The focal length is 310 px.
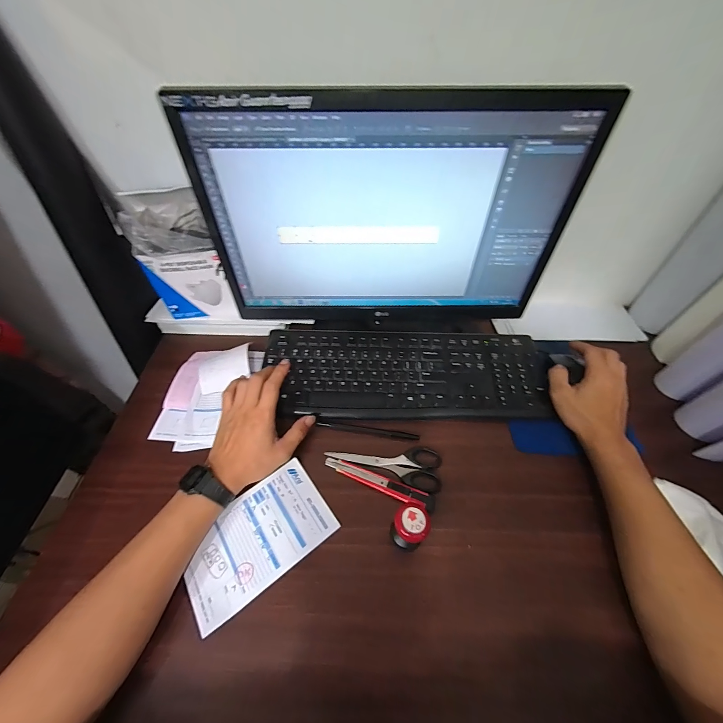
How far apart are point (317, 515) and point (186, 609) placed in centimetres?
15.4

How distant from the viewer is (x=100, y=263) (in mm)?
467

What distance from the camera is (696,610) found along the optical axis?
27.2cm

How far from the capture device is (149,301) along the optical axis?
0.542 metres

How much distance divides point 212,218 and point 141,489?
0.364 m

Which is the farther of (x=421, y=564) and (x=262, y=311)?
(x=262, y=311)

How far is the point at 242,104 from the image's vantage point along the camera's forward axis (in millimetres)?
288

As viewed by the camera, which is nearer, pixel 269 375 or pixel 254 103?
pixel 254 103

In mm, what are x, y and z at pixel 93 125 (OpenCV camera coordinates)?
(-338, -297, 389)

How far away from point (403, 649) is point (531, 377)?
38.0 centimetres

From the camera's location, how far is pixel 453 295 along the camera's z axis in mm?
455

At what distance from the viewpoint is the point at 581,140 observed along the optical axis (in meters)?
0.313

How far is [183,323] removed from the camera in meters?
0.530

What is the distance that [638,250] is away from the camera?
0.525 m

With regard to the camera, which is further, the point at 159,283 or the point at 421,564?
the point at 159,283

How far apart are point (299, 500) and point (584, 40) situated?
764mm

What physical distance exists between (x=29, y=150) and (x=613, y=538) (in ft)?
2.721

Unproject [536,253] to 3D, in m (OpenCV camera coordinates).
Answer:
(0.230, -0.143, 0.406)

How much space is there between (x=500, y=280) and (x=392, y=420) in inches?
9.86

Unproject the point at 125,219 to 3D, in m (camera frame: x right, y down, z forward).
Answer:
(-0.296, -0.179, 0.388)

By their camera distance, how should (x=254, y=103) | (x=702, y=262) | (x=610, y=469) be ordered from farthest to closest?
1. (x=702, y=262)
2. (x=610, y=469)
3. (x=254, y=103)

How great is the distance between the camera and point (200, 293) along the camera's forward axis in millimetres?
490

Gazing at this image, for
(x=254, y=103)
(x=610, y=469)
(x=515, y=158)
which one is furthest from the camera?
(x=610, y=469)
